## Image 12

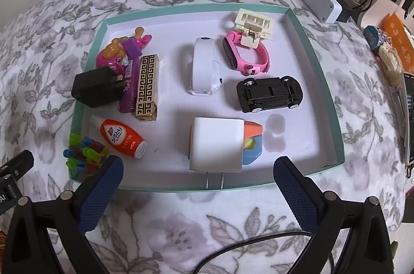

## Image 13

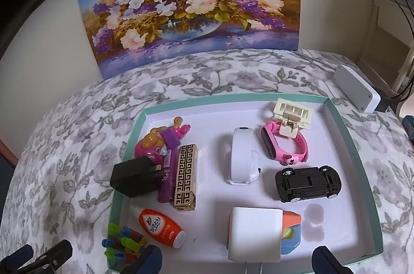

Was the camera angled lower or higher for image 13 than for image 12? Higher.
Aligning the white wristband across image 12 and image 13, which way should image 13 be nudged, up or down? Up.
